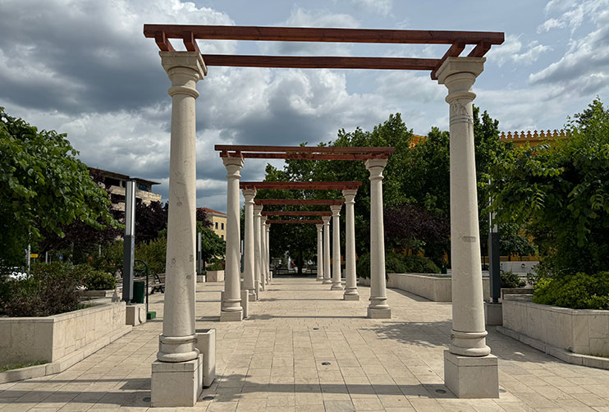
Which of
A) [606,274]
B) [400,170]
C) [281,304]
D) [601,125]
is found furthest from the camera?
[400,170]

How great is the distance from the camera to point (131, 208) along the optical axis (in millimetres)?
12312

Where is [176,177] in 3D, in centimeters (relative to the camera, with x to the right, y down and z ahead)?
(-185, -41, 639)

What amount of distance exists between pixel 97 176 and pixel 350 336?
25.0 m

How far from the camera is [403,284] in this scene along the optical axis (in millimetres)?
25344

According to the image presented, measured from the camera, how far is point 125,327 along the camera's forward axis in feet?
37.3

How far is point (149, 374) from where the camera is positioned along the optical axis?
7.43 meters

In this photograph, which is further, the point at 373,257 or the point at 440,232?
the point at 440,232

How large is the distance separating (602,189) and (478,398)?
5.88 metres

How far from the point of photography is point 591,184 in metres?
9.65

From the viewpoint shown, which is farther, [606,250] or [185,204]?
[606,250]

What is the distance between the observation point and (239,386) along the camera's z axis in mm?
6754

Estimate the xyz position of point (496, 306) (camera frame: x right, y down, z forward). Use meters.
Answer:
(5.22, 2.74, 12.10)

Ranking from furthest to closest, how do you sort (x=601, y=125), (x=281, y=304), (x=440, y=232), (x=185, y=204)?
(x=440, y=232)
(x=281, y=304)
(x=601, y=125)
(x=185, y=204)

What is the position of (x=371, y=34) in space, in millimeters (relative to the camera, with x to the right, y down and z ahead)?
(1010, -2595, 6707)

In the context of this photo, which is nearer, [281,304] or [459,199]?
[459,199]

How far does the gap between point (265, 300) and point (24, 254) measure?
11.3 meters

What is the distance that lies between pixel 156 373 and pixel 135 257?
2044cm

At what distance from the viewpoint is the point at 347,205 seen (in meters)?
18.9

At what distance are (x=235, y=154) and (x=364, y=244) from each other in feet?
75.5

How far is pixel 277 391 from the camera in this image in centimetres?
645

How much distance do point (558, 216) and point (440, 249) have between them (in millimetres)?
29615

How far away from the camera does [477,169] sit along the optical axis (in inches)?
1368
